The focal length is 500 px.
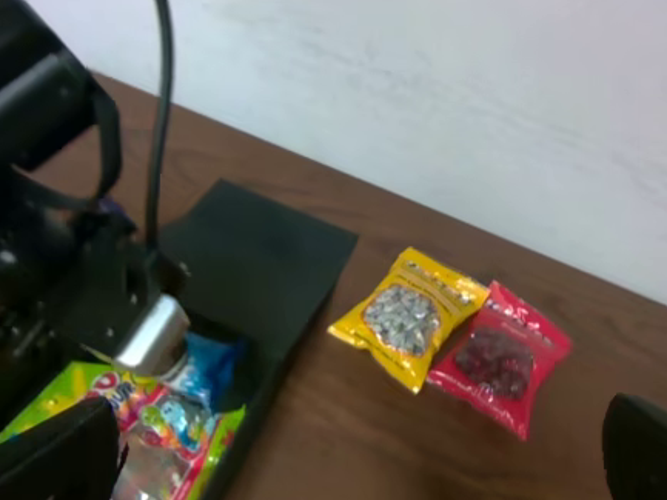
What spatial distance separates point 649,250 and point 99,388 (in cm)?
67.3

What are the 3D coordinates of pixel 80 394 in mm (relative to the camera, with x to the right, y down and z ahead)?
(-219, 126, 440)

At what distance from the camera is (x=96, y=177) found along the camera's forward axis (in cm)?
63.2

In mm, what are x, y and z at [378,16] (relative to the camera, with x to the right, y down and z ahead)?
(54, -282, 598)

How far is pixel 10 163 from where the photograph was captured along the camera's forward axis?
257 millimetres

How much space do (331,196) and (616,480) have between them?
60.9 cm

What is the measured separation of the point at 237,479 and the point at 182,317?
219mm

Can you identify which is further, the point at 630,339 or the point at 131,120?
the point at 131,120

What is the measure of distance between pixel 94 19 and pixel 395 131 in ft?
1.560

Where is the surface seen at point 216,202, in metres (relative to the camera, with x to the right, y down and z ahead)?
(-0.146, -0.060, 0.636)

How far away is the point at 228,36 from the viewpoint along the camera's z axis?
684mm

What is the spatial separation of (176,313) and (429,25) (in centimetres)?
47.5

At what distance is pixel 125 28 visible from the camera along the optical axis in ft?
2.417

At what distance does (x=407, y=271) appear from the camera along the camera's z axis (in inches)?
22.84

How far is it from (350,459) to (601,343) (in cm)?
34.7

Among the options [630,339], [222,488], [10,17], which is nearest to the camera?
[10,17]

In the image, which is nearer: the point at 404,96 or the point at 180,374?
the point at 180,374

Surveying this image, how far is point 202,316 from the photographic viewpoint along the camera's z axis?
433 millimetres

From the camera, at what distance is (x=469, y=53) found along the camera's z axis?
0.585m

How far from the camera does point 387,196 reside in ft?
2.302

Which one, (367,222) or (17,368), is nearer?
(17,368)

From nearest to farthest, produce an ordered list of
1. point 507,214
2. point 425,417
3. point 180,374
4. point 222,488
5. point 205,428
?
1. point 180,374
2. point 222,488
3. point 205,428
4. point 425,417
5. point 507,214

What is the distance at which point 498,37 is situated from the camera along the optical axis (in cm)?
56.4
